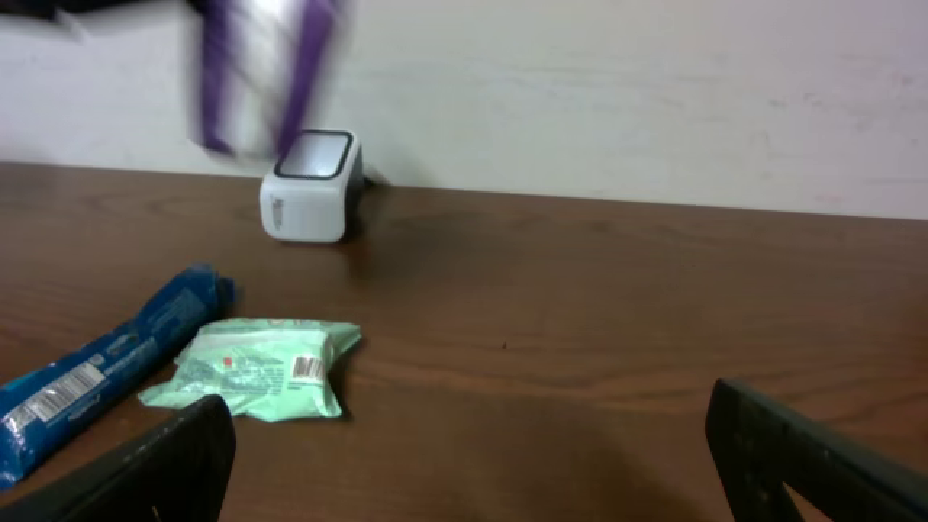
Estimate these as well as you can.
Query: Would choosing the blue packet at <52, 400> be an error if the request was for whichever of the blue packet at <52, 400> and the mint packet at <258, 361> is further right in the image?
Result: yes
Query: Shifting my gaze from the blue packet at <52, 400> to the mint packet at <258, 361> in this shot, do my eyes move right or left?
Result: right
